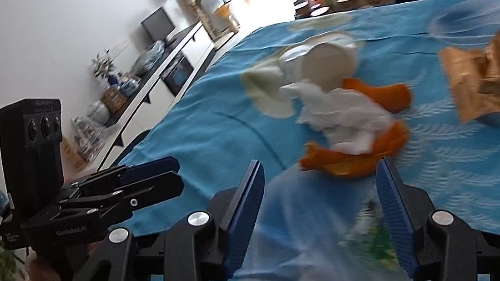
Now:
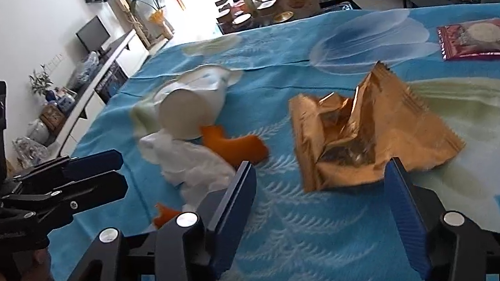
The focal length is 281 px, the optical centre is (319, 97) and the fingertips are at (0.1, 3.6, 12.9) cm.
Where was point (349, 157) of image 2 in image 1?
[497, 93]
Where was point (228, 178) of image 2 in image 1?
[385, 117]
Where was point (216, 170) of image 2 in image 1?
[372, 111]
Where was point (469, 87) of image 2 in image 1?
out of view
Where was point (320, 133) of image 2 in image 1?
[475, 72]
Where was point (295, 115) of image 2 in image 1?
[448, 62]
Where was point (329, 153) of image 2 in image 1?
[484, 87]
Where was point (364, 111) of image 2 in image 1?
[499, 62]
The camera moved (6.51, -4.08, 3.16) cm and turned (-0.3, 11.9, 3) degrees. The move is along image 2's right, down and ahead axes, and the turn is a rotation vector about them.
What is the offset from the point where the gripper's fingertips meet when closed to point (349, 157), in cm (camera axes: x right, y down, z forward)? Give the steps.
Same point in image 1: (497, 93)
Lens distortion: too large to triangulate
Depth by eye ≈ 14.6 cm
Right of the camera = (x - centre x) × depth / focal length = (349 - 319) × 14.6 / 281 = 1.6 cm
Down from the camera = (y - centre y) × depth / focal length = (157 - 97) × 14.6 / 281 = 3.1 cm
Offset = (right, down, depth) - fingertips = (1.6, 3.1, 14.6) - (0.1, 3.6, 12.9) = (1.5, -0.5, 1.7) cm
Between the fingers? no
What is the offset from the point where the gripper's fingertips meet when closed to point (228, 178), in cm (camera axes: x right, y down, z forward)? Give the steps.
Same point in image 1: (385, 117)
Lens distortion: too large to triangulate
Depth by eye ≈ 17.0 cm
Right of the camera ≈ -5.9 cm
Down from the camera ≈ 5.2 cm
Offset = (right, down, depth) - fingertips = (-5.9, 5.2, 17.0) - (0.1, 3.6, 12.9) = (-6.0, 1.6, 4.1) cm
Between the fingers? no
